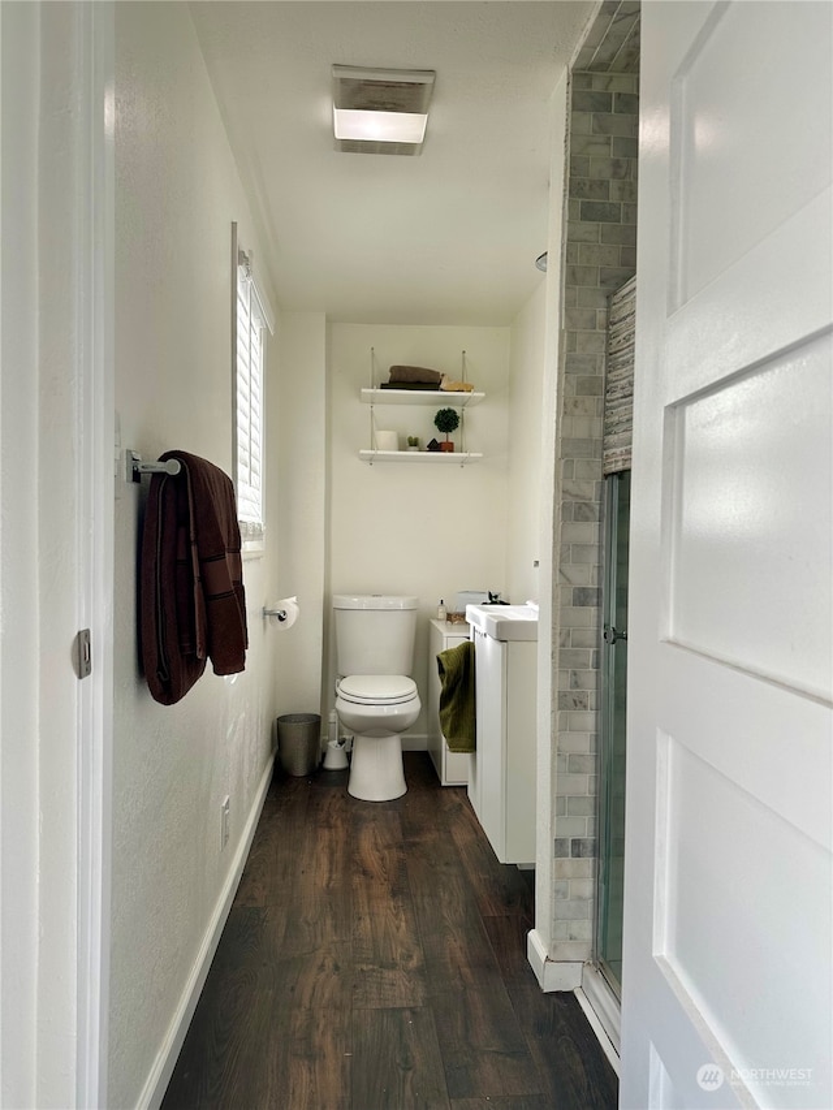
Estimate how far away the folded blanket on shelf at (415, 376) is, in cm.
357.8
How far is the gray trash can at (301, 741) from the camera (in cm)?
341.4
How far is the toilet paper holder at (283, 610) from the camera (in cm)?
308.8
